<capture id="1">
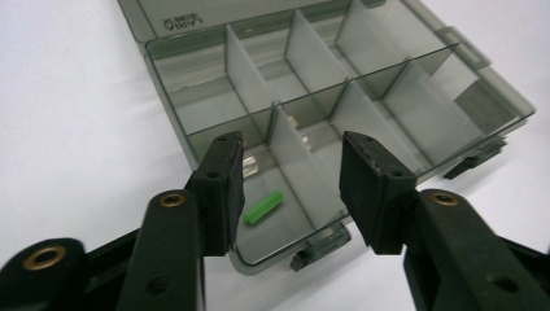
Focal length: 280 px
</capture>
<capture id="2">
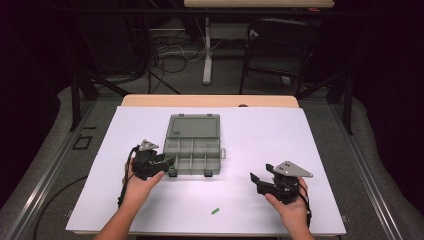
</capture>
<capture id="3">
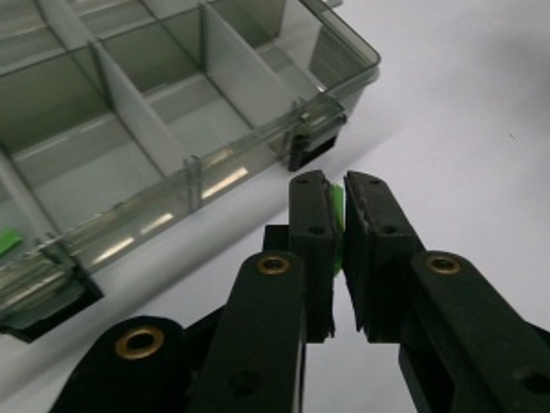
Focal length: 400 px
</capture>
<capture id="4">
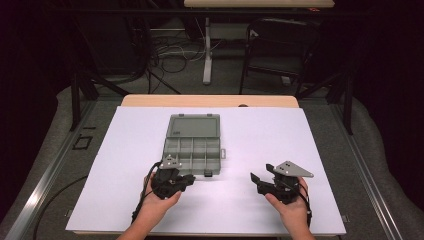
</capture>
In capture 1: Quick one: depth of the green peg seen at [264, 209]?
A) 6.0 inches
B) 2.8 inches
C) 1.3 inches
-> A
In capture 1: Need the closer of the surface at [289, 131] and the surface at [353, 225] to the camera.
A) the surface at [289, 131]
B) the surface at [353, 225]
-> A
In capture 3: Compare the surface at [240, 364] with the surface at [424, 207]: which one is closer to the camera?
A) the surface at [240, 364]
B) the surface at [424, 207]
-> A
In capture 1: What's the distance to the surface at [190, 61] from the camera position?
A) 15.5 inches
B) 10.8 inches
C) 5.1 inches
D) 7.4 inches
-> D
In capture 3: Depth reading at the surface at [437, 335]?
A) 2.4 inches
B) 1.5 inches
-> A
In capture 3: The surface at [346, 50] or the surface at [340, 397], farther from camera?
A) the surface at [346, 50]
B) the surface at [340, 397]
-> A
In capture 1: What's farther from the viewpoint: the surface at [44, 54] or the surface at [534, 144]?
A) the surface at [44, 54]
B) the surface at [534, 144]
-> B
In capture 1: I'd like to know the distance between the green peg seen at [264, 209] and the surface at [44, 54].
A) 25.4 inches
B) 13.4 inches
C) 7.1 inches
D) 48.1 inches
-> C
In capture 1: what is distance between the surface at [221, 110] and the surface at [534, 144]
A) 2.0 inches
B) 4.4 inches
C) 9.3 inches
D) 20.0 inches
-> C
